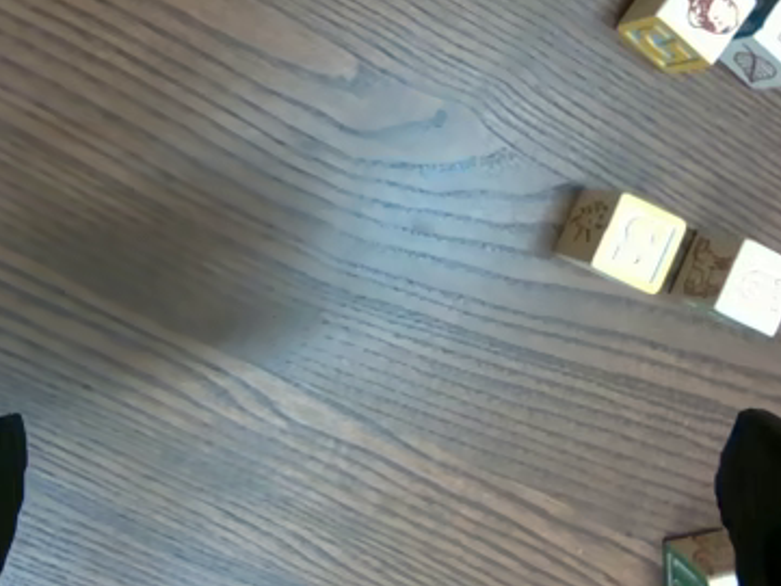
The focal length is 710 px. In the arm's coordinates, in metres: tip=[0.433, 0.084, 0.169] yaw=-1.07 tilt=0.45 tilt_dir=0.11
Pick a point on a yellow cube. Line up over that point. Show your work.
Yellow cube: at (624, 234)
Spot straight below the gripper: (257, 269)
Gap right in the image ≈ 0.133 m
Gap up in the image ≈ 0.016 m
Image right, in the arm's axes = (cos(yaw), sin(yaw)) = (cos(-1.07), sin(-1.07)) = (0.480, -0.877)
Image up, in the arm's axes = (-sin(yaw), cos(yaw)) = (0.877, 0.480)
Move = gap right * image right + gap up * image up = 0.133 * (0.480, -0.877) + 0.016 * (0.877, 0.480) = (0.078, -0.109) m
Goal = tip + move = (0.433, 0.084) + (0.078, -0.109) = (0.511, -0.025) m
Distance to move = sqrt(0.078^2 + (-0.109)^2) = 0.134 m
Lined up before the move (within 0.02 m)? 0.134 >= 0.02, so no
